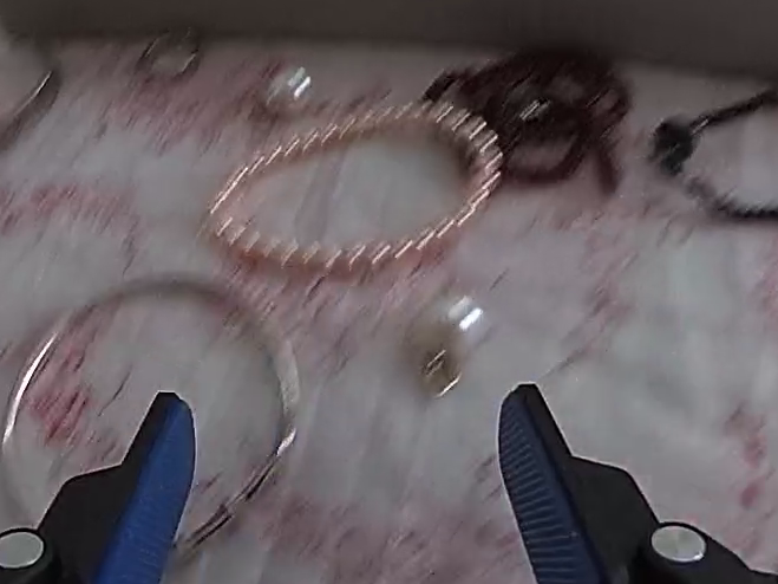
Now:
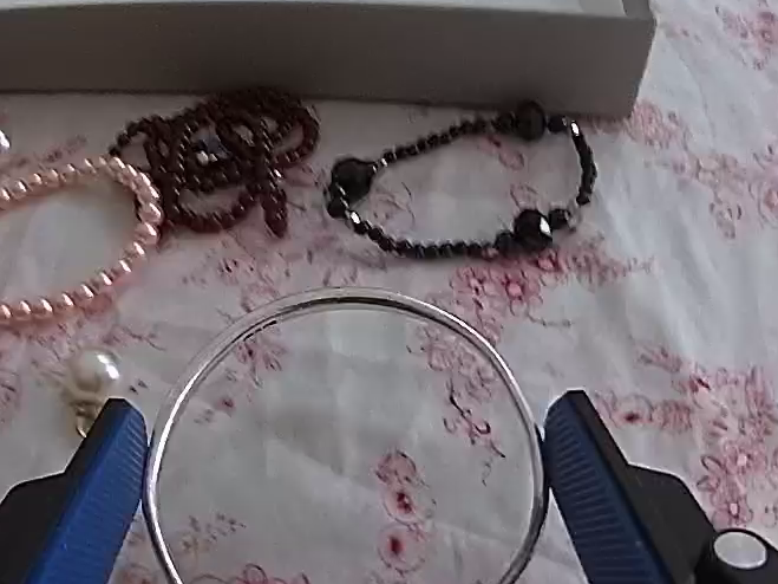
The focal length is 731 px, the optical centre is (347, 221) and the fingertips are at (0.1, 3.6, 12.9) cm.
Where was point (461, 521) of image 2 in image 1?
out of view
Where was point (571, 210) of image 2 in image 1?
out of view
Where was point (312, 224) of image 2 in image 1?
[637, 183]
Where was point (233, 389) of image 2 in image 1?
[585, 341]
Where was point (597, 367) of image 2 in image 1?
out of view
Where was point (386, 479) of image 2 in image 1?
[737, 431]
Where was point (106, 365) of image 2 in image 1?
[456, 315]
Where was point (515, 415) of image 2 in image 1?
out of view
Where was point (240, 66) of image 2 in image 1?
[533, 26]
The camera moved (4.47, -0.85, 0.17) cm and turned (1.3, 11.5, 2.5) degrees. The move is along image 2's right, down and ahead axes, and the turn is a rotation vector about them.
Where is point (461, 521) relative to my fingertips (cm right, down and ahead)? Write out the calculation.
In image 1: out of view, so can't triangulate
Estimated depth ≈ 12.8 cm
Right of the camera ≈ 2.1 cm
Down from the camera ≈ 5.6 cm
Offset = (right, down, depth) - fingertips = (2.1, 5.6, 12.8) - (0.1, 3.6, 12.9) = (2.0, 2.0, -0.1) cm
Between the fingers? no
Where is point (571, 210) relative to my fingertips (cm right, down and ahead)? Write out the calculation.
In image 1: out of view, so can't triangulate
Estimated depth ≈ 17.0 cm
Right of the camera ≈ 5.4 cm
Down from the camera ≈ -0.3 cm
Offset = (right, down, depth) - fingertips = (5.4, -0.3, 17.0) - (0.1, 3.6, 12.9) = (5.3, -3.9, 4.1) cm
Between the fingers? no
